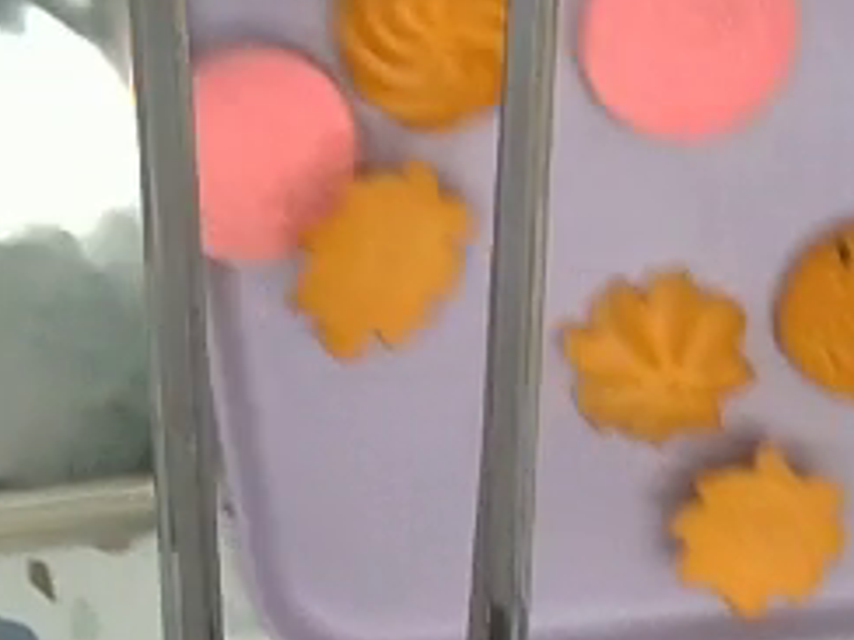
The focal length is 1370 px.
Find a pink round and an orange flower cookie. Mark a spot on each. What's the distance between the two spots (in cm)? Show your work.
Pink round: pixel (694, 12), depth ~ 27.2 cm
Orange flower cookie: pixel (421, 5), depth ~ 26.4 cm
Offset across the image ~ 5.5 cm
Depth offset = 27.2 - 26.4 = 0.8 cm
Total distance = sqrt(offset across the image**2 + depth offset**2) = sqrt(5.5**2 + 0.8**2) = 5.6 cm
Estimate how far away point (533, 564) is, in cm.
34.2
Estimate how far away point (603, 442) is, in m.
0.324
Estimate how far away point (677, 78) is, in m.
0.278
